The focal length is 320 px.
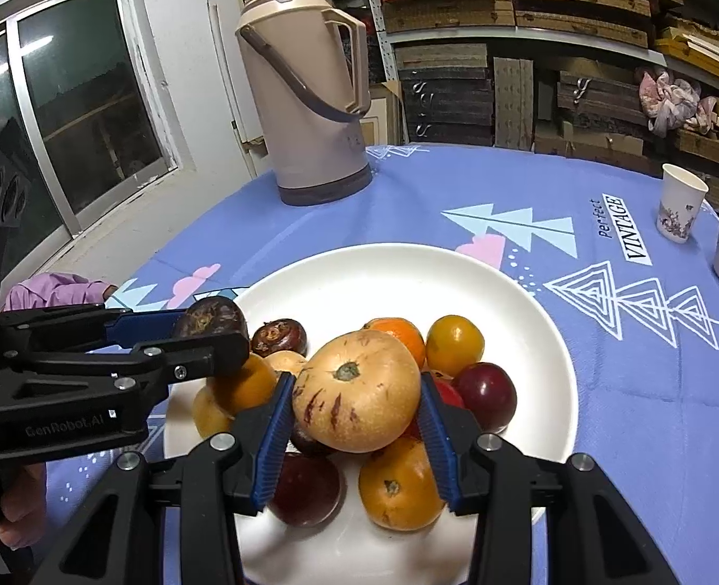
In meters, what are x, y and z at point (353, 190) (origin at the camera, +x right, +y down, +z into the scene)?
(-0.009, -0.155, 0.476)

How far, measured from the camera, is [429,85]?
113.2 centimetres

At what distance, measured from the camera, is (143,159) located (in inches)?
43.75

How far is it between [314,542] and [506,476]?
126 mm

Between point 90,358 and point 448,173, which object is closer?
point 90,358

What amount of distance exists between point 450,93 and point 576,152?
22.07 inches

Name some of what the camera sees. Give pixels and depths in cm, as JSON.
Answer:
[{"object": "small yellow tomato-like fruit", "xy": [454, 344], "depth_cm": 17.7}, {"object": "dark red plum", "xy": [486, 390], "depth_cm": 14.7}]

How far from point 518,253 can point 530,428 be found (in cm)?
19.5

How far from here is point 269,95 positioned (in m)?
0.38

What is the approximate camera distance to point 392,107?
47.41 inches

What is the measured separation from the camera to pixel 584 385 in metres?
0.17

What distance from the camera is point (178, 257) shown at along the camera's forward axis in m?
0.42

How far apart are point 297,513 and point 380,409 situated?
0.08 metres

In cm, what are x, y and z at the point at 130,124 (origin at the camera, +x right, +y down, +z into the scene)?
(-99.0, -74.3, 100.3)

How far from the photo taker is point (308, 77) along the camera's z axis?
358 millimetres

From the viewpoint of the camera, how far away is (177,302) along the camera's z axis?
341mm

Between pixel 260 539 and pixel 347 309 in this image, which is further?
pixel 347 309

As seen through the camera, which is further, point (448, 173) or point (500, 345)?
point (448, 173)
